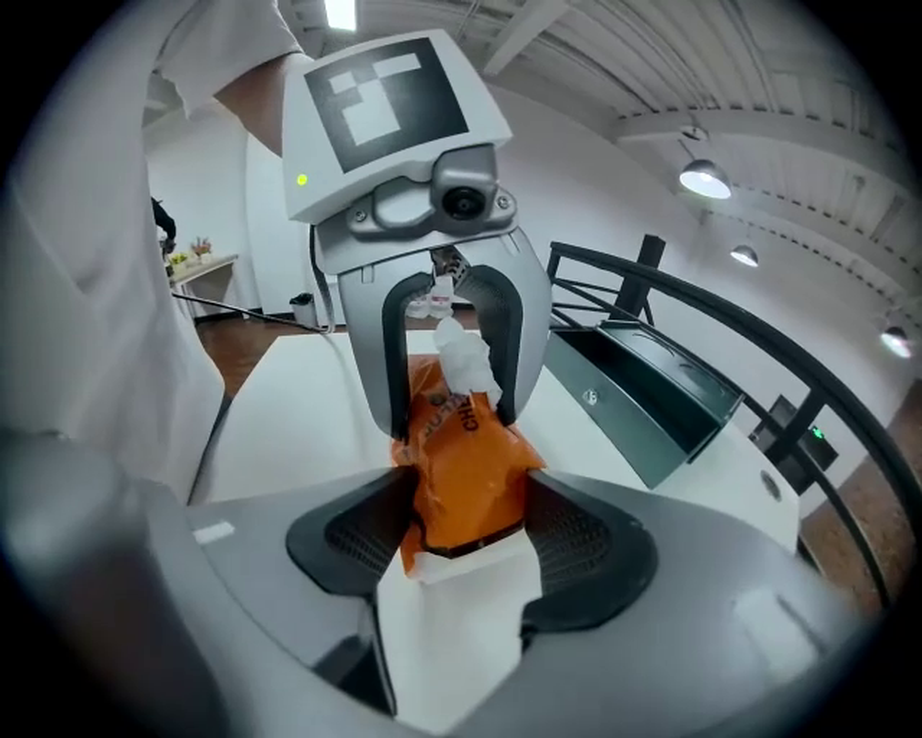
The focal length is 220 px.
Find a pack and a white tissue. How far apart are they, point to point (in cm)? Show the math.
Pack: pixel (463, 483), depth ≈ 9.4 cm
White tissue: pixel (463, 358), depth ≈ 12.1 cm
Offset in the image plane ≈ 5.9 cm
Depth offset = 12.1 - 9.4 = 2.7 cm
Distance = sqrt(offset in the image plane^2 + depth offset^2) = sqrt(5.9^2 + 2.7^2) = 6.5 cm
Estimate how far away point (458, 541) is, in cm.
8.9
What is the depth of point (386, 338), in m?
0.110
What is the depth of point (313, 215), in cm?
7.7
